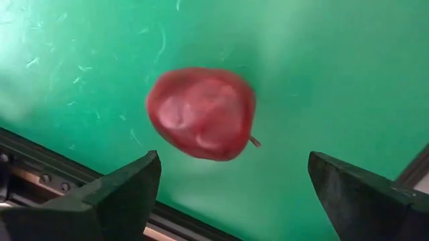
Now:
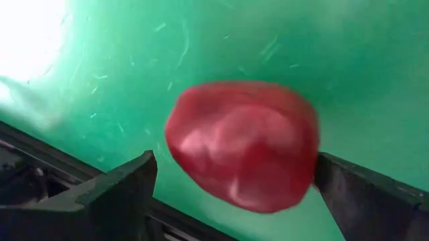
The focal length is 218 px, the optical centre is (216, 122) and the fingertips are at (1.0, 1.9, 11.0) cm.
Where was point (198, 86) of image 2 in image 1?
[173, 72]
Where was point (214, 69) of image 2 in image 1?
[184, 65]
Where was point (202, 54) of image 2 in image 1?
[175, 53]
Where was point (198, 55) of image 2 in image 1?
[172, 54]
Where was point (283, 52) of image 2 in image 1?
[234, 55]
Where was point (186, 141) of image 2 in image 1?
[163, 106]
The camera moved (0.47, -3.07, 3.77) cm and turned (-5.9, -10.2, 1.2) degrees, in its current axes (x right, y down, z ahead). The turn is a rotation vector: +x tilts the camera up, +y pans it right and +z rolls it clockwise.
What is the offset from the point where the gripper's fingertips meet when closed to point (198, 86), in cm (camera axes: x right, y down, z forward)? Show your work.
In image 1: (173, 72)
Lens distortion: small
With the camera's turn undone = (173, 72) rotated by (5.9, 10.2, -1.2) degrees = (210, 49)
Disparity in y = 49 - 86 = -37 px
Pixels from centre = 49 - 122 = -73 px
Depth = (focal length × move down - pixels from centre × move ahead) / disparity = (218 × (-3.07) - (-73) × 3.77) / (-37) = (-669.26 - (-275.21)) / (-37) = -394.05 / (-37) = 10.7 cm
Right of the camera = (x - centre x) × depth / focal length = (198 - 216) × 10.7 / 218 = -0.9 cm
Down from the camera = (y - centre y) × depth / focal length = (86 - 122) × 10.7 / 218 = -1.8 cm
From the fingertips = (right, down, depth) - fingertips = (-0.9, -1.8, 10.7) - (1.0, 1.9, 11.0) = (-1.9, -3.7, -0.3) cm
Would the fingertips close on that exact spot? no
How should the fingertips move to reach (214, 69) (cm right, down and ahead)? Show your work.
In image 1: (184, 65)
Lens distortion: small
With the camera's turn undone = (184, 65) rotated by (5.9, 10.2, -1.2) degrees = (221, 41)
Disparity in y = 41 - 69 = -28 px
Pixels from centre = 41 - 122 = -81 px
Depth = (focal length × move down - pixels from centre × move ahead) / disparity = (218 × (-3.07) - (-81) × 3.77) / (-28) = (-669.26 - (-305.37)) / (-28) = -363.89 / (-28) = 13.0 cm
Right of the camera = (x - centre x) × depth / focal length = (214 - 216) × 13.0 / 218 = -0.1 cm
Down from the camera = (y - centre y) × depth / focal length = (69 - 122) × 13.0 / 218 = -3.2 cm
From the fingertips = (right, down, depth) - fingertips = (-0.1, -3.2, 13.0) - (1.0, 1.9, 11.0) = (-1.1, -5.1, 2.0) cm
Would the fingertips close on that exact spot? no
